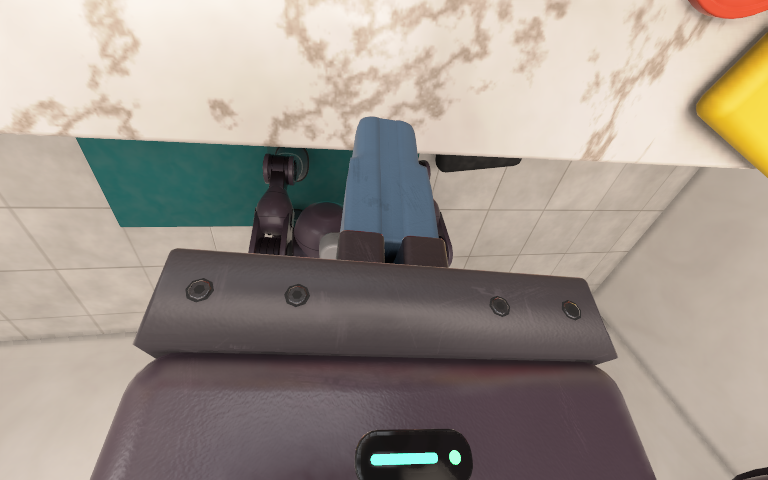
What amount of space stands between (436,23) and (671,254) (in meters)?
2.107

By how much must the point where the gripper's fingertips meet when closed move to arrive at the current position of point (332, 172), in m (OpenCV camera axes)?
(-0.191, -0.221, 1.068)

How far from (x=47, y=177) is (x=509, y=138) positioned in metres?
1.425

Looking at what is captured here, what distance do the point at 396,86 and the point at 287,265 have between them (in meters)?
0.207

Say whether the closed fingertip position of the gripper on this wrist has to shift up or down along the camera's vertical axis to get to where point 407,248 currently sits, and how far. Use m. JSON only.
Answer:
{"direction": "down", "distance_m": 0.035}

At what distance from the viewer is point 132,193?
1108mm

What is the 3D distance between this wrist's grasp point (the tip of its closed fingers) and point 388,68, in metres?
0.132

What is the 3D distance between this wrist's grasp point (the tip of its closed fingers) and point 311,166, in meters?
1.095

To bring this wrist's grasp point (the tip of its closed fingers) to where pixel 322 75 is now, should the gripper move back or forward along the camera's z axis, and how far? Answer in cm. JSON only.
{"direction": "forward", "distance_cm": 9.3}

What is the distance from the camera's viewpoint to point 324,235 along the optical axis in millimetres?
693

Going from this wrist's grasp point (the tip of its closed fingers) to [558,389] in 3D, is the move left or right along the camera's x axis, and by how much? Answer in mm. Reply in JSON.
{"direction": "right", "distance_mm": 36}

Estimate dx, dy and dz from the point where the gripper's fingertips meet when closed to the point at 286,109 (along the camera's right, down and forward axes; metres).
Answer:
(-0.068, -0.062, 0.103)

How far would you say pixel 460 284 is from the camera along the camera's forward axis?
7.1cm

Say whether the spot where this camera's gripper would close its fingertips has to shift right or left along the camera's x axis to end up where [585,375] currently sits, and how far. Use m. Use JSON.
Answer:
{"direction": "right", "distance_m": 0.043}

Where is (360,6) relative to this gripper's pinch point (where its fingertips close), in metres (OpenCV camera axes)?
(-0.012, -0.113, 0.071)

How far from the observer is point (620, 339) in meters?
1.970

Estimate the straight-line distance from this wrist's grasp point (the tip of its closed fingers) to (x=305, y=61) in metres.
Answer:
0.131

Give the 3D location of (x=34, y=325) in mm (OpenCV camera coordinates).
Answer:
(-1577, 386, 1438)

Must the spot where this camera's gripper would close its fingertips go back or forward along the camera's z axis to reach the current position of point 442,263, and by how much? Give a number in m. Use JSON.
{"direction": "back", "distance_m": 0.048}

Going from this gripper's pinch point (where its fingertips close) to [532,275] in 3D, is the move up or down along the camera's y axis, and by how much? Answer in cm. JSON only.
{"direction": "down", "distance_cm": 4.1}
